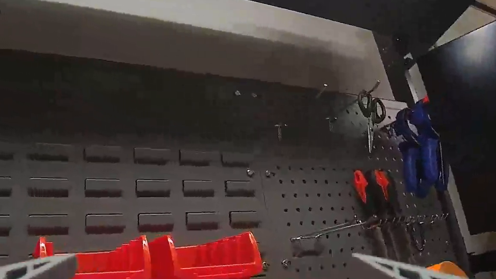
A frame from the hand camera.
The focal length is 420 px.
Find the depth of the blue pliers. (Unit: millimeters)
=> 796 mm
